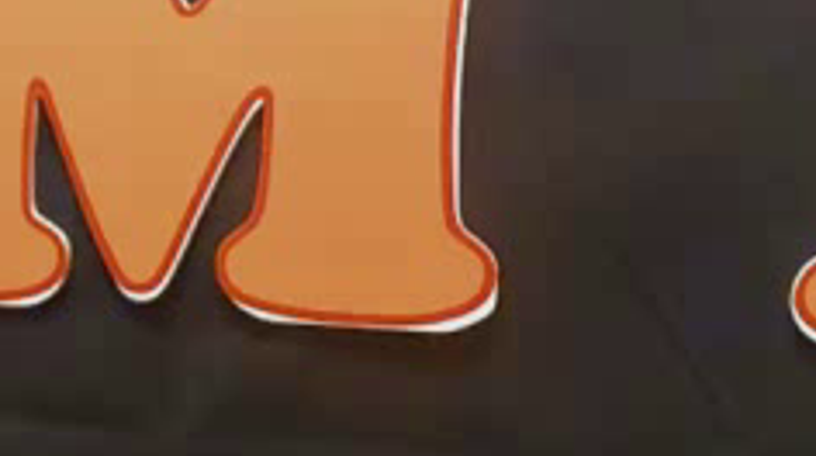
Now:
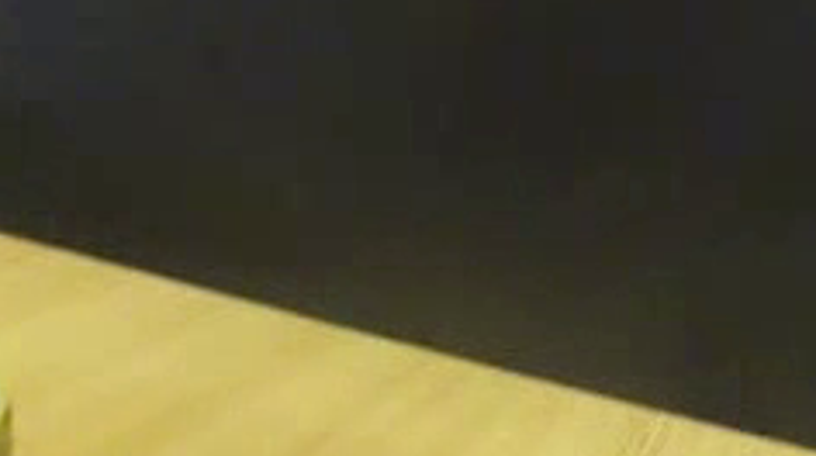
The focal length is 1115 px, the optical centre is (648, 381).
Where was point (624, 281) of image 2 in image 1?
out of view
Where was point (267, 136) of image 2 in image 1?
out of view
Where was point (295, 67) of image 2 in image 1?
out of view
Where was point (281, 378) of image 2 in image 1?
out of view
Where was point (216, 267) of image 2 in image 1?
out of view
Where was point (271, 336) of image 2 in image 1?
out of view
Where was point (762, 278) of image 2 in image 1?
out of view
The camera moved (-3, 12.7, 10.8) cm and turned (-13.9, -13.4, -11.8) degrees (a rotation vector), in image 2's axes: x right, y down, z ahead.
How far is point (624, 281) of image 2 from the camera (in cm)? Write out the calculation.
Same point in image 1: out of view, so can't triangulate
Depth by eye ≈ 59.4 cm
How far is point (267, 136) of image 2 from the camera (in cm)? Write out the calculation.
Same point in image 1: out of view, so can't triangulate
Depth by eye ≈ 60.3 cm
